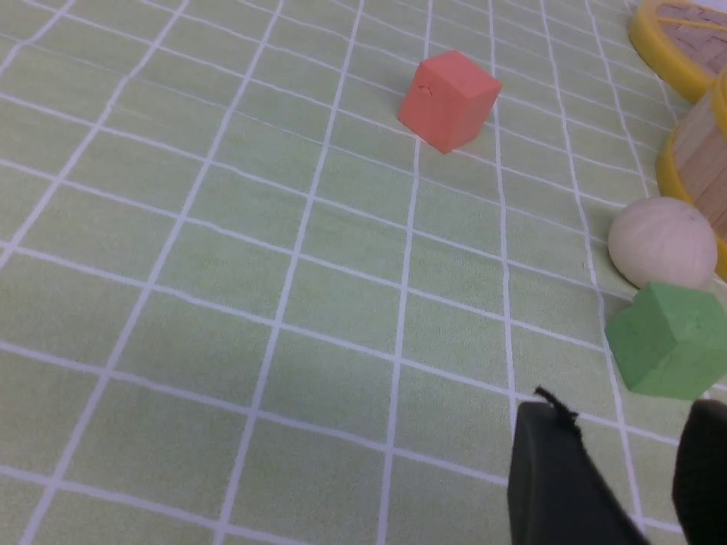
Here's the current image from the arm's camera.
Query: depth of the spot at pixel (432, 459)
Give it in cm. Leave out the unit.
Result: 23.5
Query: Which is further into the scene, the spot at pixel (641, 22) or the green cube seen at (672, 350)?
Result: spot at pixel (641, 22)
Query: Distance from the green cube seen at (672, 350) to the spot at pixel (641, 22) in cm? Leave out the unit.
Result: 39.4
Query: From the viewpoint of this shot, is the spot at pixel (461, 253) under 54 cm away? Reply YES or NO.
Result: YES
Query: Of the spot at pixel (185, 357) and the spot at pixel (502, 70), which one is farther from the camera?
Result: spot at pixel (502, 70)
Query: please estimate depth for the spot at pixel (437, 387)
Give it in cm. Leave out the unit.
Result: 25.7
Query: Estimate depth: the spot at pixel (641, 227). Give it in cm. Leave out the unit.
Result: 32.8
